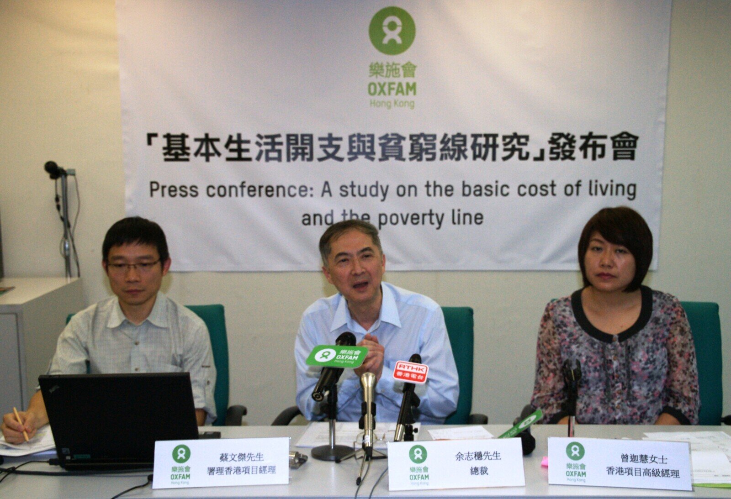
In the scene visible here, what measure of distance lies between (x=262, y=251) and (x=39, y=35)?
5.26 ft

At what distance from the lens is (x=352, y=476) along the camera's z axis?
1.54 metres

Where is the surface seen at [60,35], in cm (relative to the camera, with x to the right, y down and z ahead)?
(-159, -111, 326)

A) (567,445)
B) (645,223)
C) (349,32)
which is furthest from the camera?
(349,32)

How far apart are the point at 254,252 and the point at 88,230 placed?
890 millimetres

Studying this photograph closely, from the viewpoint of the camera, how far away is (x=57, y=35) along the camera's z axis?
3254 millimetres

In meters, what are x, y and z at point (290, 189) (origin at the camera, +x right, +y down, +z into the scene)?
(-0.39, -0.31, 3.27)

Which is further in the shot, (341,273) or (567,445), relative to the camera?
(341,273)

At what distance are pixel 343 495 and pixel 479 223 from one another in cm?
208

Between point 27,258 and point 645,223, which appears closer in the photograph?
point 645,223

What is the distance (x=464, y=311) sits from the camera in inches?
94.5

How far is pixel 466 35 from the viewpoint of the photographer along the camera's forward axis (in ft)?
10.5

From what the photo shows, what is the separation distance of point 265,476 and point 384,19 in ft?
8.00

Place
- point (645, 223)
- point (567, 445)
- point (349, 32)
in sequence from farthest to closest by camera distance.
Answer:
1. point (349, 32)
2. point (645, 223)
3. point (567, 445)

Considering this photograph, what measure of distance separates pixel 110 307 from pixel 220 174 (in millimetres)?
1128

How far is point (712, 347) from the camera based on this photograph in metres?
2.32

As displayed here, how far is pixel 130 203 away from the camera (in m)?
3.28

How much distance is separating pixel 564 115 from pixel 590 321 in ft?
4.66

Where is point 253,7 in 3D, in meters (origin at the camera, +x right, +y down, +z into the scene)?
(-0.57, -1.23, 3.19)

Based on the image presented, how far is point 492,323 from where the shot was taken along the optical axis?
3.42 m

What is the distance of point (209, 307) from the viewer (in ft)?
8.09

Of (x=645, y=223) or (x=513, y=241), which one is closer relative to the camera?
(x=645, y=223)

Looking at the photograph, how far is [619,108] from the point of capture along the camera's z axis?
323 cm
